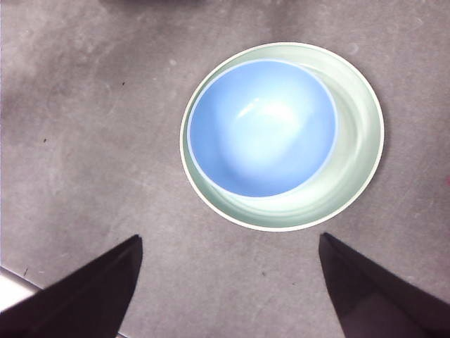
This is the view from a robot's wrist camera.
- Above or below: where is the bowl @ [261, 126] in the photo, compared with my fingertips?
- Above.
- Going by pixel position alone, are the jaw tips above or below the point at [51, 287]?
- Above.
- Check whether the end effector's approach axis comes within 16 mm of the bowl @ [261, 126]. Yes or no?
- no
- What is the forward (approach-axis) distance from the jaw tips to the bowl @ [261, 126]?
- Approx. 23.9 cm.
